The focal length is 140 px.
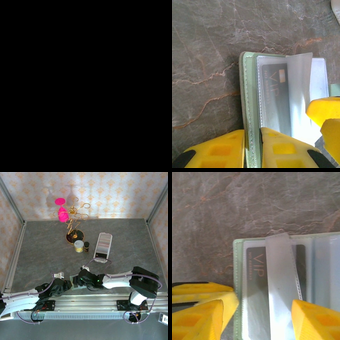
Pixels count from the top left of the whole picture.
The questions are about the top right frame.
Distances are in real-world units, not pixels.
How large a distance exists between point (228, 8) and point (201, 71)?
0.05m

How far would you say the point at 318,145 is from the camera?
189 millimetres

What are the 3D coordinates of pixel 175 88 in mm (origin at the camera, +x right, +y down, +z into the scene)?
(-42, 2, 70)

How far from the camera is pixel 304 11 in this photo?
17.2cm

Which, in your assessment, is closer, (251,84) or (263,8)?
(251,84)

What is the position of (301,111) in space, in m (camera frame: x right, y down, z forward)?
(0.044, 0.027, 0.135)

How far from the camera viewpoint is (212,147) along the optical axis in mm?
70

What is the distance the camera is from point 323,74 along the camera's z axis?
177 mm

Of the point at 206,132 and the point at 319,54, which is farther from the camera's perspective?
the point at 319,54

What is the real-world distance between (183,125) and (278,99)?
70 millimetres

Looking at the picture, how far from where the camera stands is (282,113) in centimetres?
11.6

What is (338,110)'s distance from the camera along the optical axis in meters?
0.12

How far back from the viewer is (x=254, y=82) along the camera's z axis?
0.312 ft

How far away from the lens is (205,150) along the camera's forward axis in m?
0.06

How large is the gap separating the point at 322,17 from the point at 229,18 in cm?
17.5

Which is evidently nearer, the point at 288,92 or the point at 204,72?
the point at 204,72

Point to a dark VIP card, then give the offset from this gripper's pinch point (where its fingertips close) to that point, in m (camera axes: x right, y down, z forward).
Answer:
(275,95), offset (0.018, -0.026, 0.017)

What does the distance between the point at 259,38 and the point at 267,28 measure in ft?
0.05
